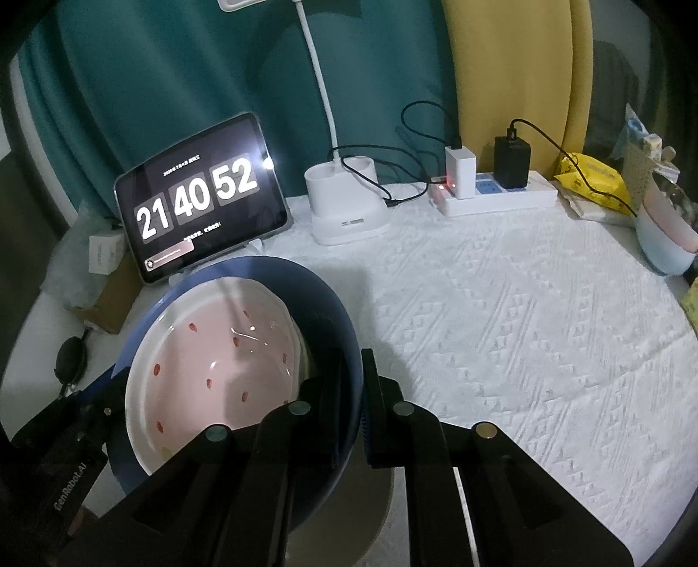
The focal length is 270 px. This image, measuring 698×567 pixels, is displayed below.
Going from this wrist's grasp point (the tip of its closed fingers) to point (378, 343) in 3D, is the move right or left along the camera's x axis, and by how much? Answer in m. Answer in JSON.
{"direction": "right", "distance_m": 0.027}

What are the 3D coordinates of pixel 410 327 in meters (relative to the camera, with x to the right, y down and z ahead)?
(0.057, 0.038, 0.228)

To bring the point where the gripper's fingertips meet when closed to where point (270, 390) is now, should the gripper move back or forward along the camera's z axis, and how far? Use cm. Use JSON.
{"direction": "forward", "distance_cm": 2.7}

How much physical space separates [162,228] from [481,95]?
46.8 centimetres

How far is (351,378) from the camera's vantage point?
3.93 inches

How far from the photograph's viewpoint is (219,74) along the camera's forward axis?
268mm

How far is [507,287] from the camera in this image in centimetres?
23.2

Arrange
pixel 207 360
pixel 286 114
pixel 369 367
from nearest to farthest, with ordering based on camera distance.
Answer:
1. pixel 369 367
2. pixel 207 360
3. pixel 286 114

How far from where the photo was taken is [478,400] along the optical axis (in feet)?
0.56

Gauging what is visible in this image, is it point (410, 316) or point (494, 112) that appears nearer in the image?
point (410, 316)

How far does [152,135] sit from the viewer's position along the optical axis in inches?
11.52

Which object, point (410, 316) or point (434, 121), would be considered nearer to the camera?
point (410, 316)

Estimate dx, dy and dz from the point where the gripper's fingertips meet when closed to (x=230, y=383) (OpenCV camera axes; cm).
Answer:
(-8.0, 3.1, 3.5)

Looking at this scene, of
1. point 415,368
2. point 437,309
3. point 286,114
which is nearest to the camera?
point 415,368

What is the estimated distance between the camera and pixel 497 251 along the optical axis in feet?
0.87

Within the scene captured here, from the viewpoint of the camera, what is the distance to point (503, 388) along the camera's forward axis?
0.561 ft

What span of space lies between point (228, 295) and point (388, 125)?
31.0cm

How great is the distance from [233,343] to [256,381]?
0.03 metres

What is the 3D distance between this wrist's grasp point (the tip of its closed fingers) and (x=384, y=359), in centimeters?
9.2

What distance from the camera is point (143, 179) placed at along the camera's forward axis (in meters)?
0.28

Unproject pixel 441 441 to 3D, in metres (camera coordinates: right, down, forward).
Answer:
(0.026, 0.043, 0.061)

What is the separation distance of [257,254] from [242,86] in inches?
10.15

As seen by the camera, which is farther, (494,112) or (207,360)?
(494,112)

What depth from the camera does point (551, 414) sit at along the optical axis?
0.14 m

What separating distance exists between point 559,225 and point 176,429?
451 millimetres

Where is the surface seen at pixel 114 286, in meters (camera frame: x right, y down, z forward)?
(-0.337, 0.003, 0.285)

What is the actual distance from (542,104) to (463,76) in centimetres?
12.3
